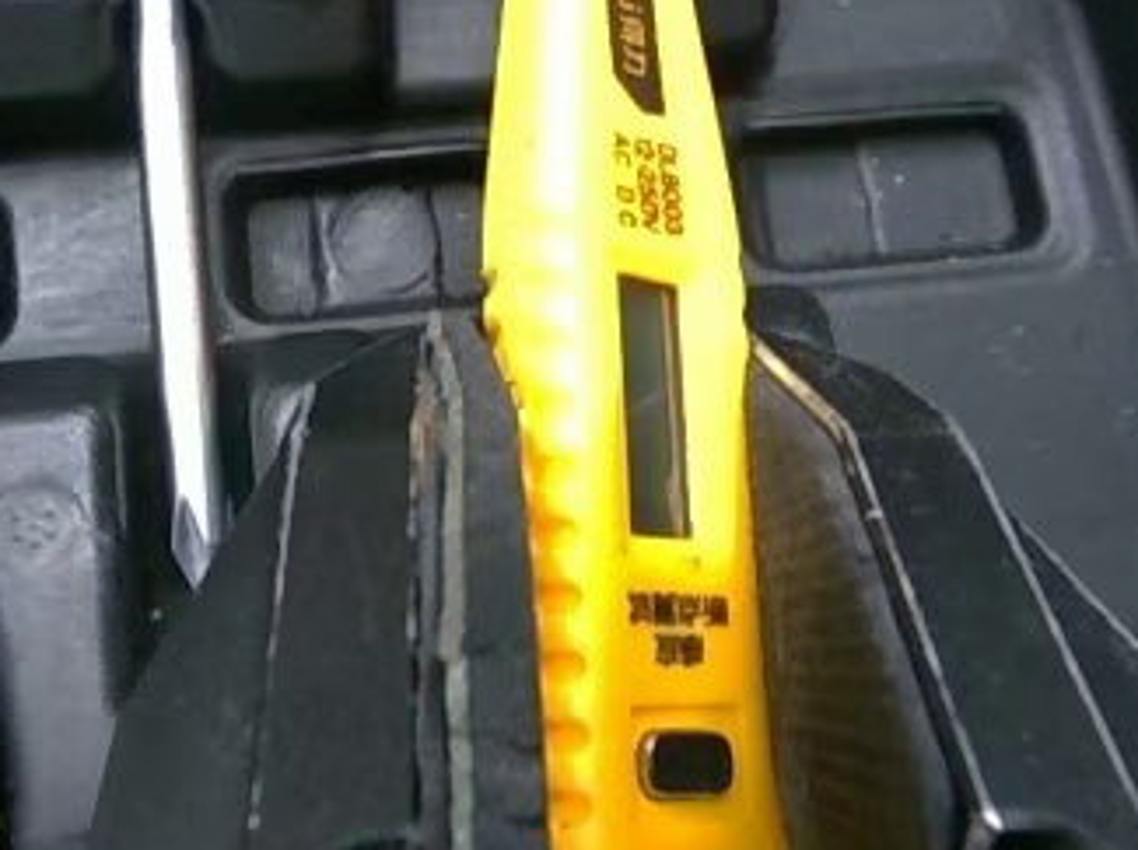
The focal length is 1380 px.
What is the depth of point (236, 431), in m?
0.105
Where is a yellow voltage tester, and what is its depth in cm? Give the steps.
Pixel: (614, 281)
Opposite edges: (496, 344), (744, 325)
Span in pixels = sqrt((744 - 496)^2 + (344 - 325)^2) = 249 px
Actual span: about 1.7 cm
Depth = focal length * actual span / span in pixels = 1380 * 1.7 / 249 = 9.4 cm
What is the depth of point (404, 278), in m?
0.115
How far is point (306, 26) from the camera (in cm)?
10.6
